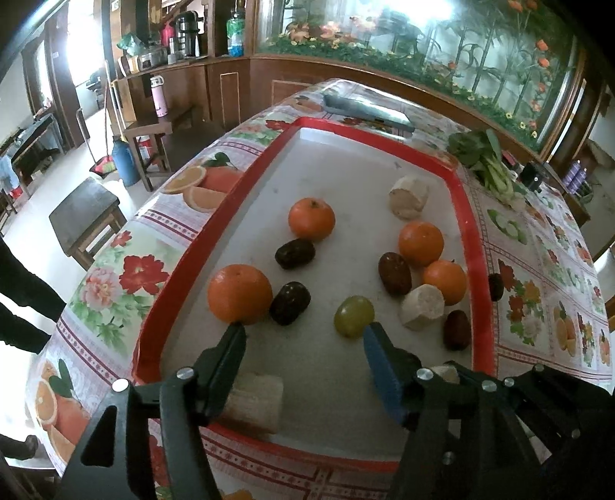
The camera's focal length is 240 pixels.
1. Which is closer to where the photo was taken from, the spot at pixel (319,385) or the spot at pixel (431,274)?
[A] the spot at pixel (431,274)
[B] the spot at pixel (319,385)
B
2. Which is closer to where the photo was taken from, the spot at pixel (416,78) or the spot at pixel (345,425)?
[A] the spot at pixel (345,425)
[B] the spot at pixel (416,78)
A
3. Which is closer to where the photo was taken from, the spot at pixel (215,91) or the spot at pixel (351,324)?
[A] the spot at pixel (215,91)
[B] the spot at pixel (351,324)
B
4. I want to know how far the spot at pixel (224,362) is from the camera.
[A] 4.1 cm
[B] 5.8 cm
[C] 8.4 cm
C
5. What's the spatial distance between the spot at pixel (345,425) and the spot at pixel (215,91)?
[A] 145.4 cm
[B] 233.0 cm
A
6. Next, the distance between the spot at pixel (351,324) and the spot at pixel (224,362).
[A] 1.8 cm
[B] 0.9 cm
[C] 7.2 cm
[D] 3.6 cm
C
